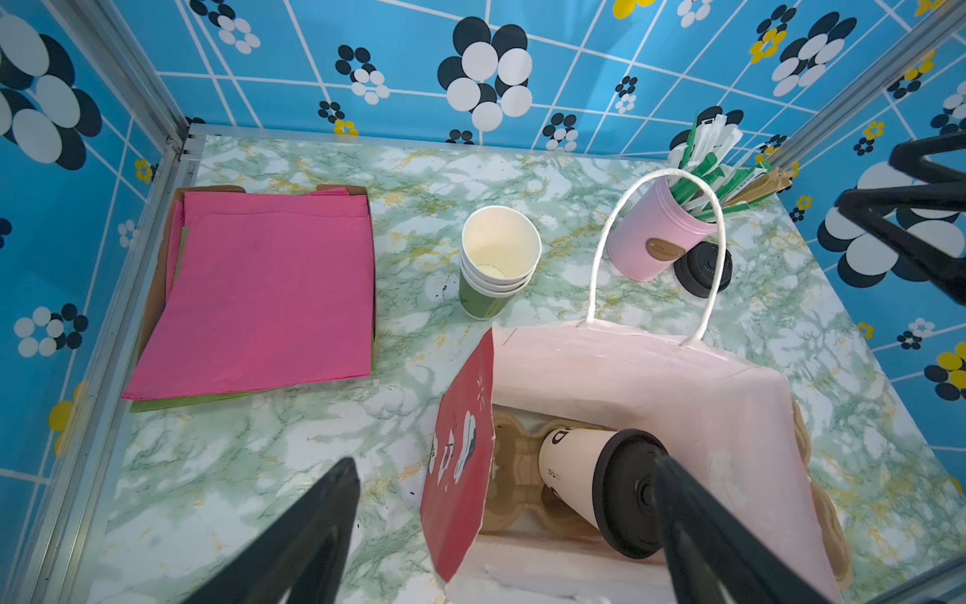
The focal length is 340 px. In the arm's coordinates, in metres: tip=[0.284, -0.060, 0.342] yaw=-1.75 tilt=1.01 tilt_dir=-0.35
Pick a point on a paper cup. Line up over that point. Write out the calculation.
Paper cup: at (501, 237)
Going straight down, the gripper lands at: (447, 482)
Gap right in the image: about 0.057 m
Gap up in the image: about 0.236 m
Image right, in the arm's axes = (cos(yaw), sin(yaw)) = (cos(-1.75), sin(-1.75)) = (-0.178, -0.984)
Image up, in the arm's axes = (-sin(yaw), cos(yaw)) = (0.984, -0.178)
Move = gap right * image right + gap up * image up = 0.057 * (-0.178, -0.984) + 0.236 * (0.984, -0.178) = (0.222, -0.098) m
Goal = tip + move = (0.284, -0.060) + (0.222, -0.098) = (0.506, -0.158) m
Length of the move = sqrt(0.222^2 + (-0.098)^2) = 0.243 m
Lined up to begin with (within 0.02 m)? 0.243 >= 0.02, so no
